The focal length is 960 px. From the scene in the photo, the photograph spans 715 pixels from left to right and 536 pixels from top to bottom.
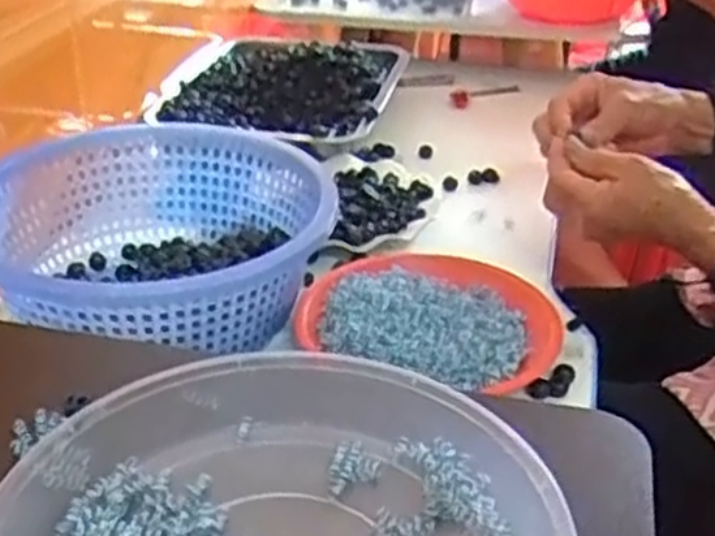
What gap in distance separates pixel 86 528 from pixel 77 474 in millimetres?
47

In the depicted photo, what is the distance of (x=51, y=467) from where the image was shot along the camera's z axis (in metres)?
0.459

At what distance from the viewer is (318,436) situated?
0.485m

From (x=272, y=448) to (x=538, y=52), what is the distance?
99.4 cm

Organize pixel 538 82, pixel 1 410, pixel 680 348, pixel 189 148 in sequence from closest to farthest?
pixel 1 410, pixel 189 148, pixel 680 348, pixel 538 82

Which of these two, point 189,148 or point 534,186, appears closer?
point 189,148

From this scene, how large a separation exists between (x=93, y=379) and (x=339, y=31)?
972 mm

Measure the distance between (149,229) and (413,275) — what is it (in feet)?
0.836

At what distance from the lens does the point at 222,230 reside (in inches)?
34.26

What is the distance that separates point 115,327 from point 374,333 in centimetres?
18.4

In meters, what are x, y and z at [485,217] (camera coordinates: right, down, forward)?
(0.125, -0.049, 0.941)

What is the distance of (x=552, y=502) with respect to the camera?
1.328ft

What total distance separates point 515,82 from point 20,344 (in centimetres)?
87.3

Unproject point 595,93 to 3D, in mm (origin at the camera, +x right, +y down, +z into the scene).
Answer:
(205, -151, 829)

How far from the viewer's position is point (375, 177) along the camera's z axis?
0.977 m

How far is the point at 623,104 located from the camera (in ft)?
2.601

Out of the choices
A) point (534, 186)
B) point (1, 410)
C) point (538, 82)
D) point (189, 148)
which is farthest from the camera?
point (538, 82)

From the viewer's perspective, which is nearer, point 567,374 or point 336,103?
point 567,374

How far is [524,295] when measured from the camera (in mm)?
767

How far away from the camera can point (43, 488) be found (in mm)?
453

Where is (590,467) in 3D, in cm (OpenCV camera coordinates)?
(11.4, 9.7, 47.0)

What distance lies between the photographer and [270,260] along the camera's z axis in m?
0.657

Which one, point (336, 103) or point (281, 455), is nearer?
point (281, 455)
